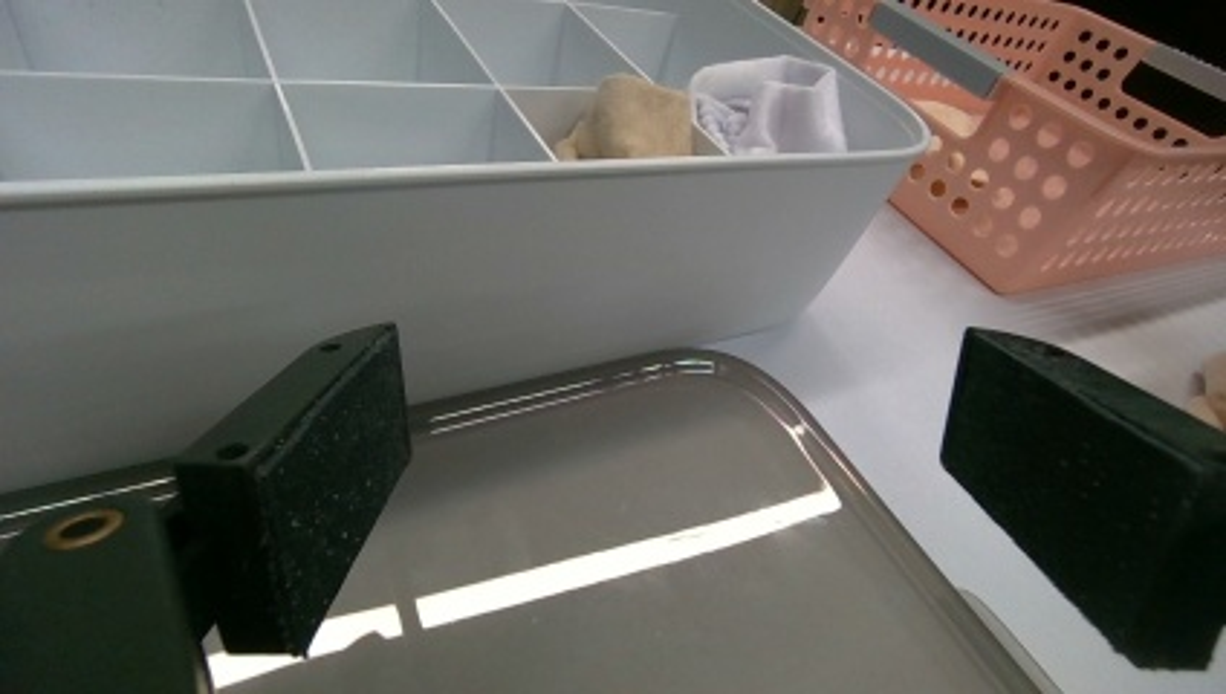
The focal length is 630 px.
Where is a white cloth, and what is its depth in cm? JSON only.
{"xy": [767, 111], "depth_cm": 21.7}
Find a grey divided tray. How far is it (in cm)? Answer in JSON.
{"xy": [281, 177], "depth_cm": 10.0}
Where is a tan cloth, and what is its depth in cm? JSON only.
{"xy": [631, 125], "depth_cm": 19.5}
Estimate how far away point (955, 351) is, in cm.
25.9
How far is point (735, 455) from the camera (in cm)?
18.3
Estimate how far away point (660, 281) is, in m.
0.17
